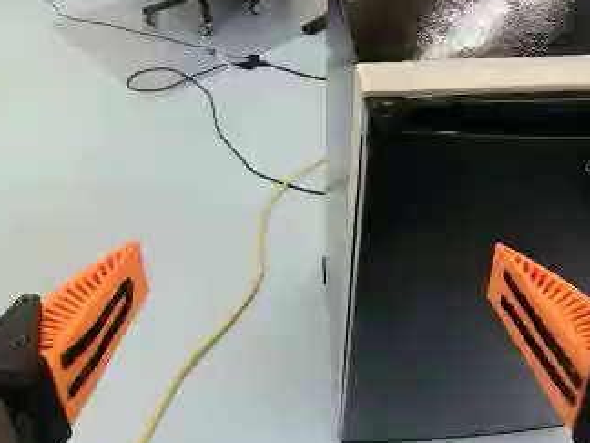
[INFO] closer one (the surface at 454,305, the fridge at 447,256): the fridge at 447,256
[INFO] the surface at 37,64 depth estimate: 202 centimetres
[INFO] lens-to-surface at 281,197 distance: 138 centimetres
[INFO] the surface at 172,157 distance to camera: 153 centimetres
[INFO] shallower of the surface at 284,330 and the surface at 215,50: the surface at 284,330
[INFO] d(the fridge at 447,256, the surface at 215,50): 191 centimetres
